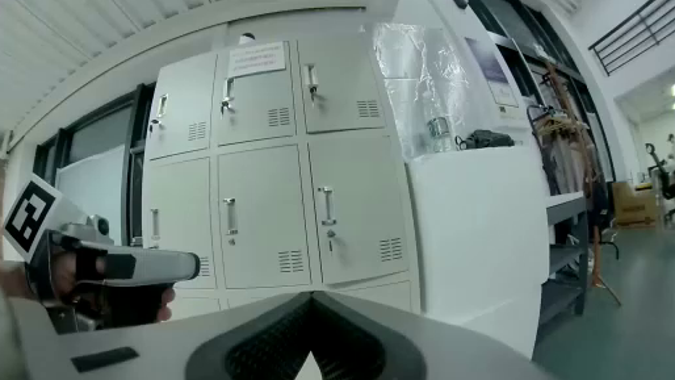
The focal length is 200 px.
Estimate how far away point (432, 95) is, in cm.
63.6
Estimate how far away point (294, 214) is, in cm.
56.8
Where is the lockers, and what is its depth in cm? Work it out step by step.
Location: (267, 171)
Endpoints: (256, 150), (268, 285)
Size in pixels = sqrt((268 - 256)**2 + (285 - 150)**2) = 136 px
Actual size ~ 40.8 cm
Distance from the camera = focal length * actual size / size in pixels = 200 * 40.8 / 136 = 60.0 cm
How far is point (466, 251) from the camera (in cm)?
49.0
